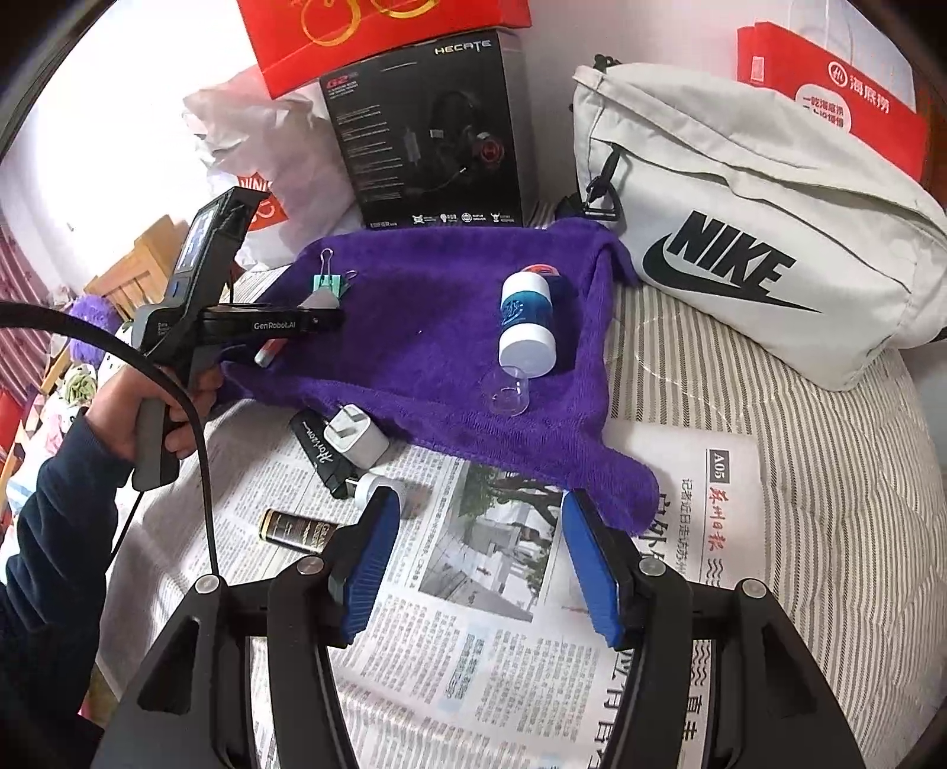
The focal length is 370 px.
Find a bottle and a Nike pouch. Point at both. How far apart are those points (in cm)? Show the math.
Bottle: at (527, 343), depth ~ 21.4 cm
Nike pouch: at (761, 215), depth ~ 16.4 cm
Gap in the image plane ~ 18.3 cm
Depth gap = 21.4 - 16.4 = 5.0 cm
Total distance = sqrt(gap in the image plane**2 + depth gap**2) = sqrt(18.3**2 + 5.0**2) = 19.0 cm
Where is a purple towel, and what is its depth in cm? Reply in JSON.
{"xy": [412, 354], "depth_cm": 27.0}
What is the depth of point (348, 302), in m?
0.332
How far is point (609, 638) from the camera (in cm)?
6.6
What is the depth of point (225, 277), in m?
0.183
